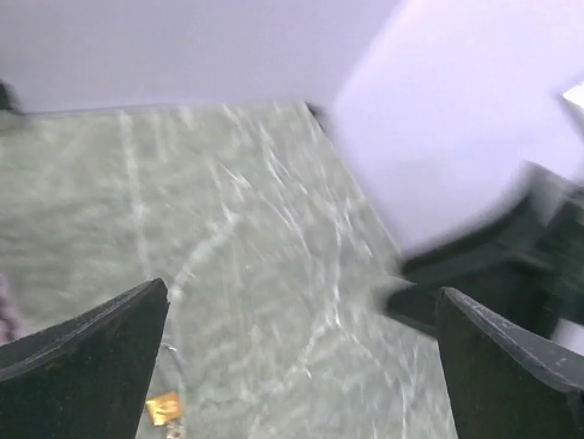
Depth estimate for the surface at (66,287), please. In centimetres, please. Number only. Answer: 50.3
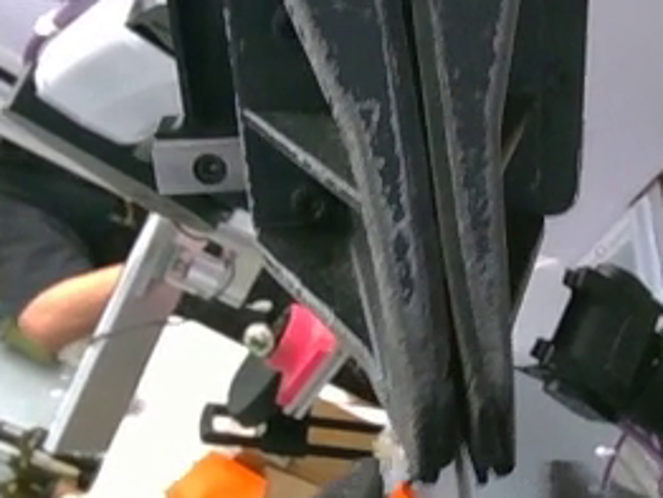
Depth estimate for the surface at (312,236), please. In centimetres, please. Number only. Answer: 17.7
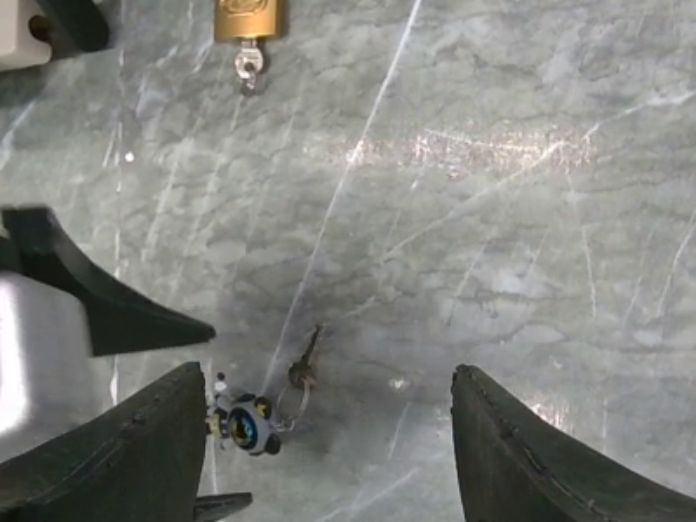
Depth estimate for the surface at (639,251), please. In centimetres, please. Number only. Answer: 25.5
